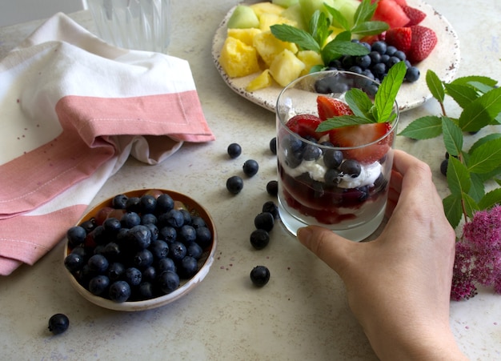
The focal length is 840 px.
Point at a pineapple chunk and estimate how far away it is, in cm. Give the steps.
Location: (271, 46)
Endpoints: (253, 43), (297, 50)
Apparent span = √((297 - 253)² + (50 - 43)²) = 45 px
Real span ≈ 4.3 cm
Depth = focal length × real span / apparent span = 840 × 4.3 / 45 = 80.3 cm
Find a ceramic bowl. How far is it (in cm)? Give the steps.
Location: (182, 285)
Endpoints: (83, 296), (214, 226)
Apparent span = √((214 - 83)² + (296 - 226)²) = 149 px
Real span ≈ 10.8 cm
Depth = focal length × real span / apparent span = 840 × 10.8 / 149 = 60.9 cm
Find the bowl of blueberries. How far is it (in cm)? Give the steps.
Location: (141, 250)
Endpoints: (67, 270), (214, 229)
Apparent span = √((214 - 67)² + (270 - 229)²) = 153 px
Real span ≈ 11.2 cm
Depth = focal length × real span / apparent span = 840 × 11.2 / 153 = 61.5 cm
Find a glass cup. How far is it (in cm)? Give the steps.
Location: (330, 166)
Endpoints: (314, 74), (348, 238)
Apparent span = √((348 - 314)² + (238 - 74)²) = 167 px
Real span ≈ 12.4 cm
Depth = focal length × real span / apparent span = 840 × 12.4 / 167 = 62.4 cm
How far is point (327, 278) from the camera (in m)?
0.64
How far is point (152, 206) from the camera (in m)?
0.64
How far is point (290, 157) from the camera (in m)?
0.62
